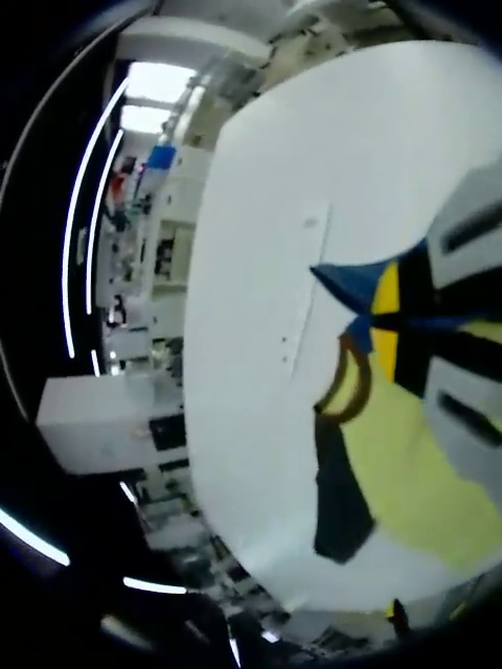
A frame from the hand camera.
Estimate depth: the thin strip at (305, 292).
34 centimetres

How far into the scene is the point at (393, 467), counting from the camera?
21 centimetres

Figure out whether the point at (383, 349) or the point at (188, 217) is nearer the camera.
the point at (383, 349)

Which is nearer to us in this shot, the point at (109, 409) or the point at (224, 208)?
the point at (224, 208)

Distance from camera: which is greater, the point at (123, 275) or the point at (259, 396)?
the point at (123, 275)

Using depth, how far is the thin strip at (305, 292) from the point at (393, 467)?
29 centimetres

